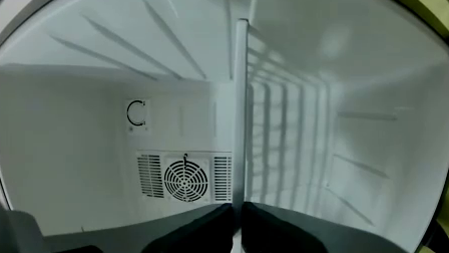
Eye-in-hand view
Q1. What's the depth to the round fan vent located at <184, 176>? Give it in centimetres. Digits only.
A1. 25.2

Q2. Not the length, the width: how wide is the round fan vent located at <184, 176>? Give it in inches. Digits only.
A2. 3.1

